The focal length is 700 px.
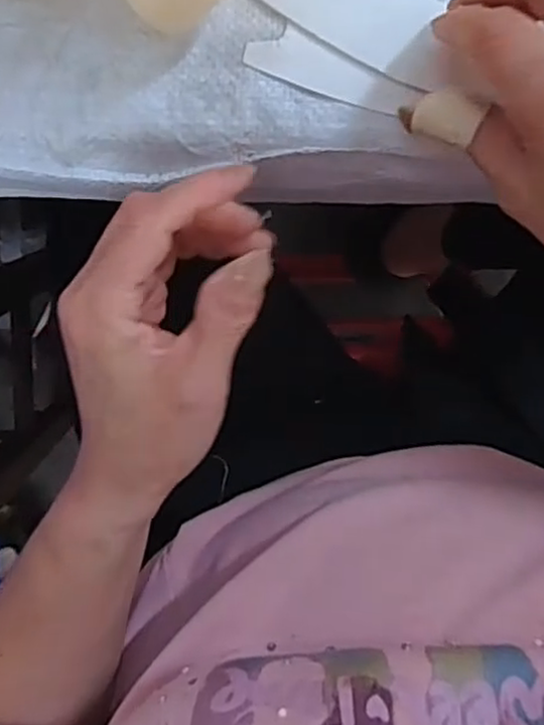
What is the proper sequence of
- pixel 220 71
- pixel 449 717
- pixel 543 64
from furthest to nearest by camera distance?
pixel 220 71 > pixel 449 717 > pixel 543 64

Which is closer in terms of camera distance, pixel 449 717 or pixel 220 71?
pixel 449 717

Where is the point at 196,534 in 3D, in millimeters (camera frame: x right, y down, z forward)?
(-39, 84, 360)

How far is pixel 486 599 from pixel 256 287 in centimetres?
15.1

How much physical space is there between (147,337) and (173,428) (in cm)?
3.2

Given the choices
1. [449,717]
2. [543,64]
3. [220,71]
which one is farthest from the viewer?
[220,71]

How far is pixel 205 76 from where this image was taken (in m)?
0.273

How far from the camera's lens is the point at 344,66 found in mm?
270

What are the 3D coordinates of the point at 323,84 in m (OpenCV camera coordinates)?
(0.021, -0.114, 0.273)

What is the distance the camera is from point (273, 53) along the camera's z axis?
27.0cm

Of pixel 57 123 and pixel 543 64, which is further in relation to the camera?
pixel 57 123

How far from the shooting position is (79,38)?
0.871 feet

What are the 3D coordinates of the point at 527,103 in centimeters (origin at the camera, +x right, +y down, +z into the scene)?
(7.8, -8.0, 21.1)

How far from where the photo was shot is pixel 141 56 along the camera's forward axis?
0.270 m

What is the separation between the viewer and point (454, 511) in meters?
0.298

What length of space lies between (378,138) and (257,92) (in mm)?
53

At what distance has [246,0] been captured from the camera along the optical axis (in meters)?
0.266

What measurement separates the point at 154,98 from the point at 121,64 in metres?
0.019

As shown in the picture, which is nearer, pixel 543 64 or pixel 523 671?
pixel 543 64

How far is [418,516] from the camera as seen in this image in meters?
0.300

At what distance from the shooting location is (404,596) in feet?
0.944

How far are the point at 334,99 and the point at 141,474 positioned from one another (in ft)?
0.541

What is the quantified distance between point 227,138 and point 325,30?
58mm
